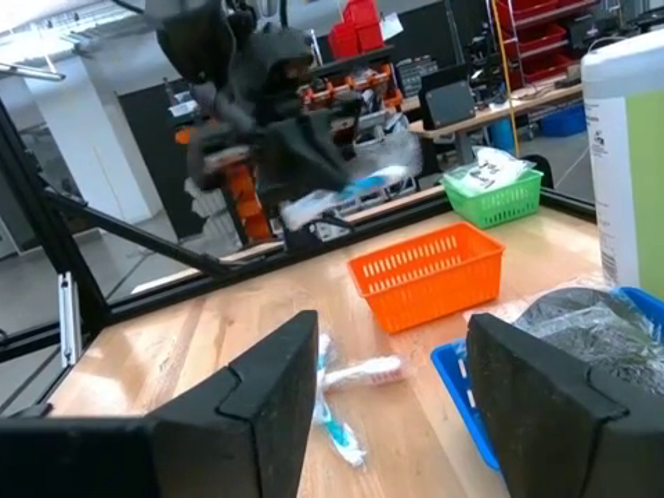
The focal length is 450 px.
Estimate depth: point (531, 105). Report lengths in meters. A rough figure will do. 2.27 meters
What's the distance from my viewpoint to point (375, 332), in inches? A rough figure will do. 19 inches
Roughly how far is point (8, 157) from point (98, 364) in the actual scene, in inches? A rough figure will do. 13 inches
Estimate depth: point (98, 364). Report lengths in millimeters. 617 millimeters
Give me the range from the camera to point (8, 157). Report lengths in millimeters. 662 millimeters
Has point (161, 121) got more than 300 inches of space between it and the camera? no
